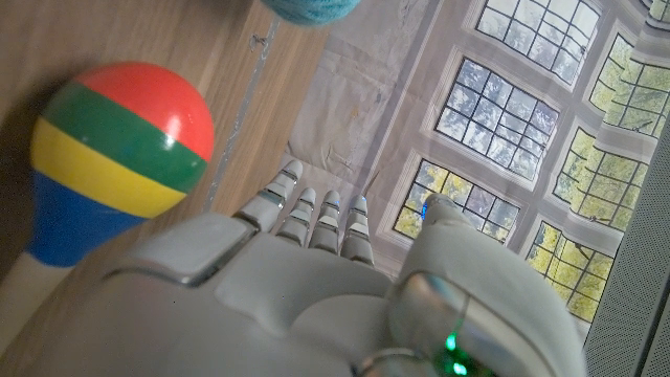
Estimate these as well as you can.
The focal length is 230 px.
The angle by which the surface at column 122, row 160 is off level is 57°.
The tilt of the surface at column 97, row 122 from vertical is 10°.
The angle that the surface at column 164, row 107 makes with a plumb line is 37°.
